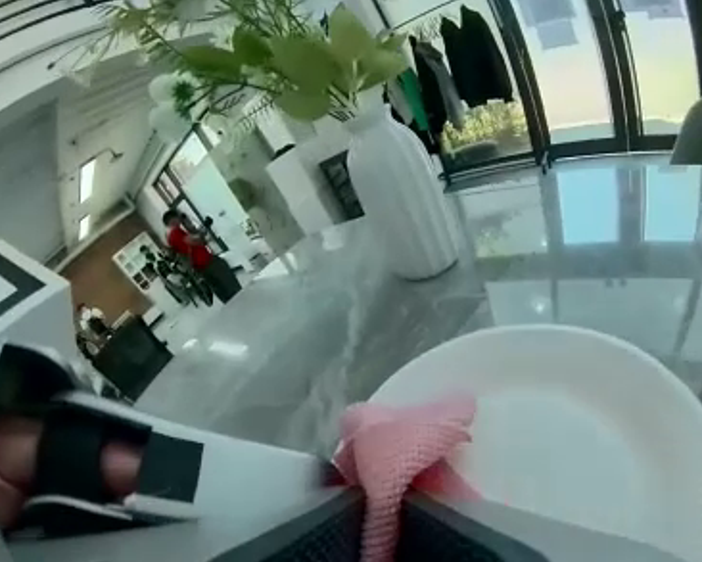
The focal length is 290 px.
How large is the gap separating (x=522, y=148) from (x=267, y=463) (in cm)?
316.6

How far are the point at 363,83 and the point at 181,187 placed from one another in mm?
5220

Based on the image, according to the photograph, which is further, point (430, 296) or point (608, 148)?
point (608, 148)

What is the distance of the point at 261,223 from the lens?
3650 mm

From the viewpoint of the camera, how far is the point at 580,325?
0.119 meters

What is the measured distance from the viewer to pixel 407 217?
7.79 inches

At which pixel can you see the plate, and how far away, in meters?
[591,436], 0.073 meters

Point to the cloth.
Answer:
(396, 432)

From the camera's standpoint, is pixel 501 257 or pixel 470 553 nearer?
pixel 470 553

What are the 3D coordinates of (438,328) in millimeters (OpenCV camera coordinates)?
(53, 28, 168)

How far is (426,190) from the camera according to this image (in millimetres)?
192

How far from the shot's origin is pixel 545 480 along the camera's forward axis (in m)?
0.070

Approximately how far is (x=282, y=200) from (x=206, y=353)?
3.194 m

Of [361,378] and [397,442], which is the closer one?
[397,442]

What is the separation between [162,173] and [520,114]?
508.2 cm

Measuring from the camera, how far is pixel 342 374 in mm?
175

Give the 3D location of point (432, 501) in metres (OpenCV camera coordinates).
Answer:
(0.025, 0.069, 0.072)

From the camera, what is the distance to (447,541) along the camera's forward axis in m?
0.056

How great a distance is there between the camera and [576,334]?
0.100 meters
